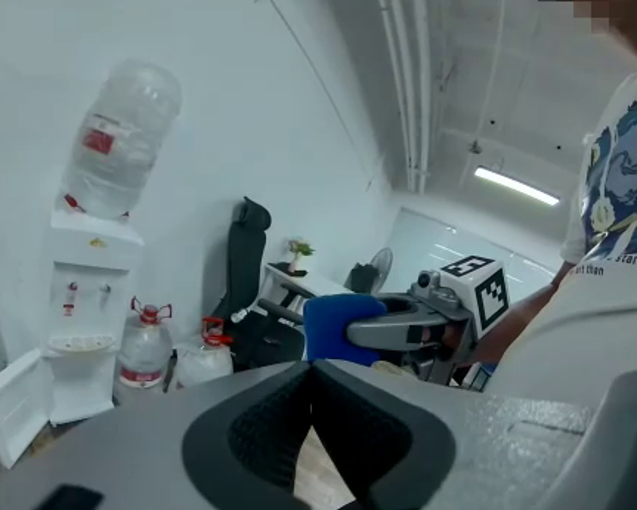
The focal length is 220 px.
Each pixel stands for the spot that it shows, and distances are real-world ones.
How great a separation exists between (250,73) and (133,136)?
0.807 m

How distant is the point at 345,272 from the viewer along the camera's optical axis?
3556mm

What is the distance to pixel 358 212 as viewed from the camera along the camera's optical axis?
123.77 inches

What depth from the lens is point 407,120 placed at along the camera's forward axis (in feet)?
7.639

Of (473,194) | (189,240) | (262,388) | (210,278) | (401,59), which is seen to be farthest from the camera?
(473,194)

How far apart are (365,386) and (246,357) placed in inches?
43.76

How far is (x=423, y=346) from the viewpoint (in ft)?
0.701

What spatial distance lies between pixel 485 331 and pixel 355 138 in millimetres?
2487

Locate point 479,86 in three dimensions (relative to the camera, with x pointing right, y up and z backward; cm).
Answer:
(212.8, 218.5, -212.3)

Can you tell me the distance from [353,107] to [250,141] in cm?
139.8

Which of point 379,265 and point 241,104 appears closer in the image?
point 241,104

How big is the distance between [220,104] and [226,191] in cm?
47.0

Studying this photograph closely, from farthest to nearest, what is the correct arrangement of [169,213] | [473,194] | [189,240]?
1. [473,194]
2. [189,240]
3. [169,213]

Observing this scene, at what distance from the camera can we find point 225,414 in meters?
0.059

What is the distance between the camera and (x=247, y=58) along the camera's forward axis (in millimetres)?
905

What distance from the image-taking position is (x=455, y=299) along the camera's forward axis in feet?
0.733

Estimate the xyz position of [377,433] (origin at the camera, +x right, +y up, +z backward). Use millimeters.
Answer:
(20, -62, -64)

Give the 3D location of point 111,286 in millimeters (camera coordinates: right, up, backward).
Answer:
(-683, -109, -577)

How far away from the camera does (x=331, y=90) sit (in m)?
1.610

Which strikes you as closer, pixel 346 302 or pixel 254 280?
pixel 346 302

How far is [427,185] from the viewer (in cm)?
404.0

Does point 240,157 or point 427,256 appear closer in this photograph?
point 240,157

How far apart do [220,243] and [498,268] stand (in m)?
1.335
